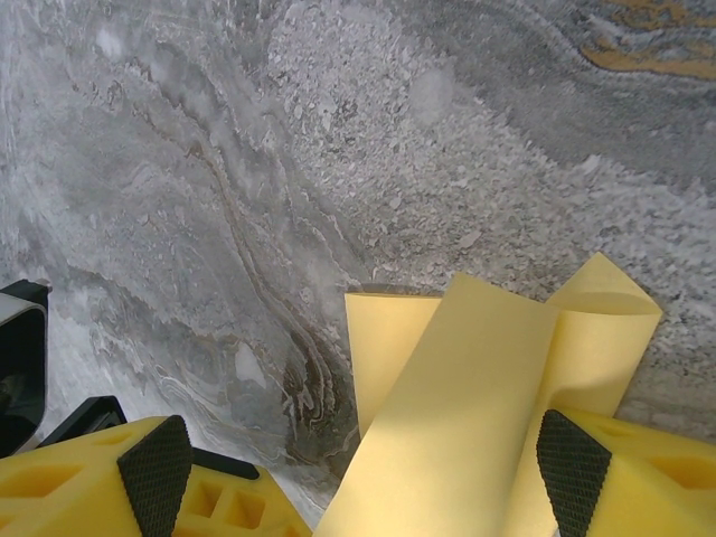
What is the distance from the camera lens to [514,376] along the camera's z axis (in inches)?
3.70

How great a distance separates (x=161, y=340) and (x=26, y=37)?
0.859 ft

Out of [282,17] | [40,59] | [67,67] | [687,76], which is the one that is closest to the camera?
[687,76]

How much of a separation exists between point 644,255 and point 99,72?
0.271 m

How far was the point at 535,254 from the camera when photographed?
91 millimetres

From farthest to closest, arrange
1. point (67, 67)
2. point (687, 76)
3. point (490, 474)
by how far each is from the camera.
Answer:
point (67, 67), point (490, 474), point (687, 76)

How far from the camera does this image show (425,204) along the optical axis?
10.8 cm

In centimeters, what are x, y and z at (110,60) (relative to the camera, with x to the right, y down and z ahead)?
(-12.9, -10.7, 22.3)

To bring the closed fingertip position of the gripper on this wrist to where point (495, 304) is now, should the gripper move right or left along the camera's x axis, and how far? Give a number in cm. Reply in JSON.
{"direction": "right", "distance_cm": 2.9}

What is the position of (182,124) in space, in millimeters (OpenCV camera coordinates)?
(-74, -61, 183)

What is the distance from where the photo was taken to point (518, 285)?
0.095 meters

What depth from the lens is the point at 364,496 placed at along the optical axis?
109mm

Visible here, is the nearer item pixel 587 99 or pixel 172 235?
pixel 587 99

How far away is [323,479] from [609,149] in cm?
13.7

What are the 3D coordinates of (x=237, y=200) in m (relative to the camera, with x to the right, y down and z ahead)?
(-0.046, -0.026, 0.164)

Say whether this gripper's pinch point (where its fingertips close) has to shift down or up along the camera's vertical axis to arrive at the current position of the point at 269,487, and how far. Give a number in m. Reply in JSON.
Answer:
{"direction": "down", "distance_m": 0.032}

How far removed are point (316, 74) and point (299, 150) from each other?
23mm

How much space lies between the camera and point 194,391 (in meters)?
0.220

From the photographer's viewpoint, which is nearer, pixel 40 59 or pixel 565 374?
pixel 565 374

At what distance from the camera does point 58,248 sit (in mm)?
356

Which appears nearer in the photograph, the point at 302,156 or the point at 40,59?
the point at 302,156

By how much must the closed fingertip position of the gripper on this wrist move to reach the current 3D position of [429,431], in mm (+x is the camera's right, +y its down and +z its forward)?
(15, 3, 10)

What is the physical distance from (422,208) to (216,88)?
0.331 feet

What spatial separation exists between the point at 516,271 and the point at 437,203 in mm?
25

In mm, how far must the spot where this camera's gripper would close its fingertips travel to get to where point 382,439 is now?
13

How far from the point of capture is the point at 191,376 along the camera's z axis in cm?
21.8

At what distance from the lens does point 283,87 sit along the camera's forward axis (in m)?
0.136
